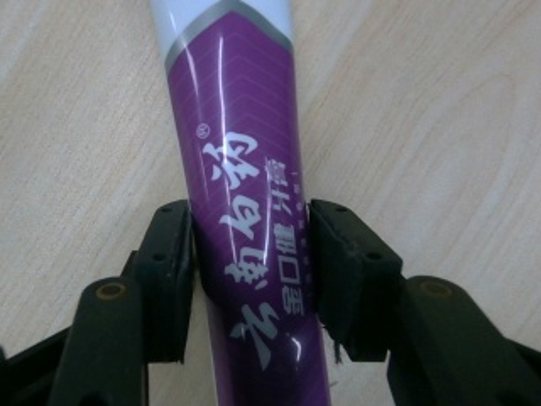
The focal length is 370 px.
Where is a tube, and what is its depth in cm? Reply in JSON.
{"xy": [225, 38], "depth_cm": 7.6}
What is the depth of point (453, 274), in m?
0.12
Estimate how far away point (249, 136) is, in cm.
7.7
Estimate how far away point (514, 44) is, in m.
0.11
